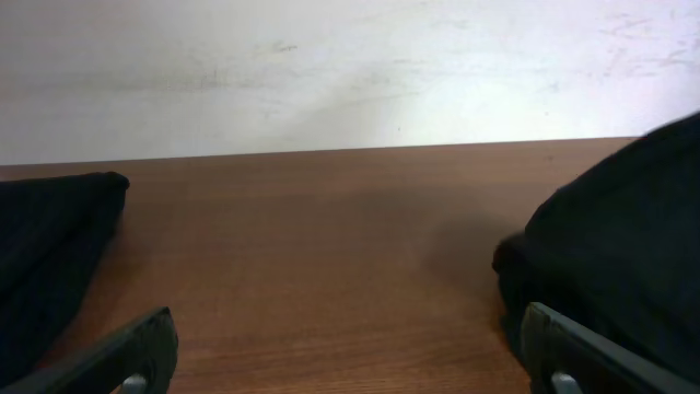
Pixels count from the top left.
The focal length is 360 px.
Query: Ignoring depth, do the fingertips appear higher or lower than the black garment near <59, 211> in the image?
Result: lower
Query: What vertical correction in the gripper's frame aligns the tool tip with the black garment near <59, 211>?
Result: 8.3 cm down
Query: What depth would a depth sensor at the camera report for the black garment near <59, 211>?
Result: 32.6 cm
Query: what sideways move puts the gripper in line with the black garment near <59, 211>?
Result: 27.0 cm to the left
